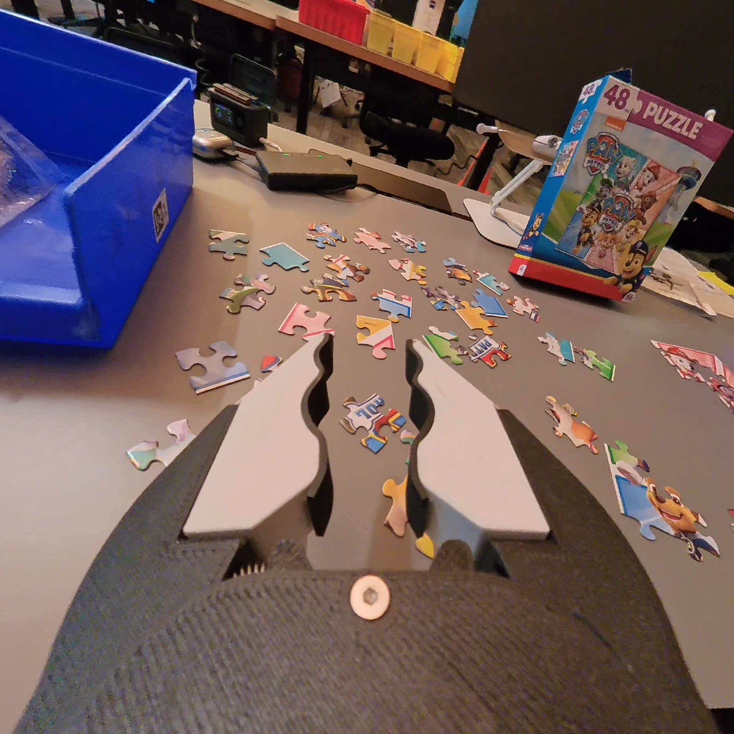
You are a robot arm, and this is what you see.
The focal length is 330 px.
[request] I'm wondering how far the black power brick at 306,171 is from the puzzle box at 619,186. Answer in meters.
[reply] 0.388
[request] Camera-to-black power brick at 306,171 range, in meters?
[reply] 0.442
[request] I'm checking: the puzzle box at 619,186 further than 0.3 m from the camera?
[reply] Yes
[request] How long would a straight line from the spot at 206,539 to the grey table at 506,391 be, in meters?
[reply] 0.277
[request] From the camera's point of view, how much farther is the grey table at 506,391 than the blue bin at 112,153, in meters?
[reply] 0.112
